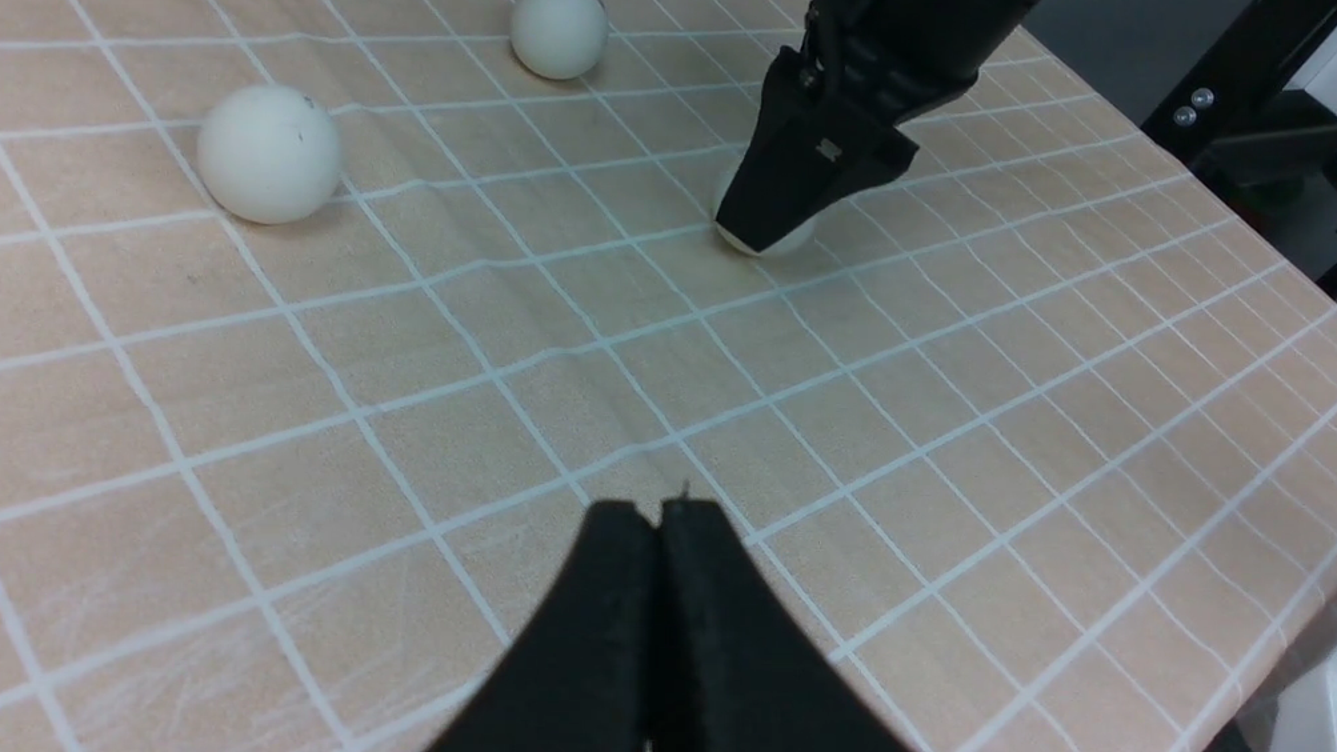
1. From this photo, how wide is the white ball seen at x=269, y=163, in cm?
3.8 cm
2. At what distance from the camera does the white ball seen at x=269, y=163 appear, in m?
0.326 m
